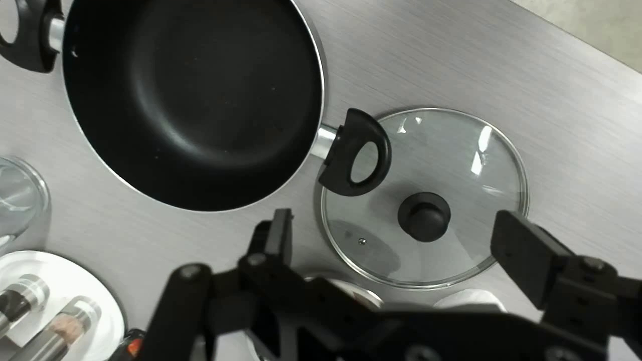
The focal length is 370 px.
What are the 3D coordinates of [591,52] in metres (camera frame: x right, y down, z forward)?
(0.276, -0.133, 0.379)

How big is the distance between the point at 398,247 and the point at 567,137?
233 millimetres

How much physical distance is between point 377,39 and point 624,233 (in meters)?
0.376

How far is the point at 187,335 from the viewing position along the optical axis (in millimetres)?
86

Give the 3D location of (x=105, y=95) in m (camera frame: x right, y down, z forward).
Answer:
(-0.230, -0.092, 0.391)

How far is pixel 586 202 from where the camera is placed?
17.14 inches

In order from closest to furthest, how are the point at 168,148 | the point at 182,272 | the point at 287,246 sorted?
the point at 182,272, the point at 287,246, the point at 168,148

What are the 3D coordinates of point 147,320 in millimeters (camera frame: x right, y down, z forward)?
(-276, 218, 579)

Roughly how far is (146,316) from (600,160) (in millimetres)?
655

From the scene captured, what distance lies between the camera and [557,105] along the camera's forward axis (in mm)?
401

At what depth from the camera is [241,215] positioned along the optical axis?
1.630ft

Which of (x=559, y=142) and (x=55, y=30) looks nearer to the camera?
(x=55, y=30)

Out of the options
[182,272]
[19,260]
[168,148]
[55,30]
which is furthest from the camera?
[19,260]

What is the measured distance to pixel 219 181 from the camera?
1.456 feet

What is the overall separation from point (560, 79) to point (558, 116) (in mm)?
39

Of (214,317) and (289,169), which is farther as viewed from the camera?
(289,169)

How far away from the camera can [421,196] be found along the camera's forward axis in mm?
427

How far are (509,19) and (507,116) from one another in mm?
101

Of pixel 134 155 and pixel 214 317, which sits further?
pixel 134 155

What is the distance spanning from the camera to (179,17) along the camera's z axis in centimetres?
40.4

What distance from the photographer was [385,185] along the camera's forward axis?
0.460 metres

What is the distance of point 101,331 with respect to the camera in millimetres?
577

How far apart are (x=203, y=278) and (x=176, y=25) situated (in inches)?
15.11
